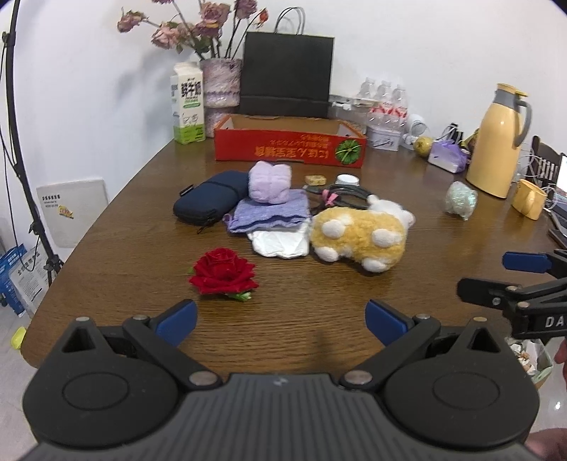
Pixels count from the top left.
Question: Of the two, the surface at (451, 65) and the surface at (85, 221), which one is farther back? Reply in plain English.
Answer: That would be the surface at (85, 221).

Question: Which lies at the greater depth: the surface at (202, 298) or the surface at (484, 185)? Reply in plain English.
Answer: I'd go with the surface at (484, 185).

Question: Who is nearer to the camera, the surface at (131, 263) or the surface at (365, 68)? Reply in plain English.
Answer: It looks like the surface at (131, 263) is nearer.

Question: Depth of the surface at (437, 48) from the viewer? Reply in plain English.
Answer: Its depth is about 65.9 cm.

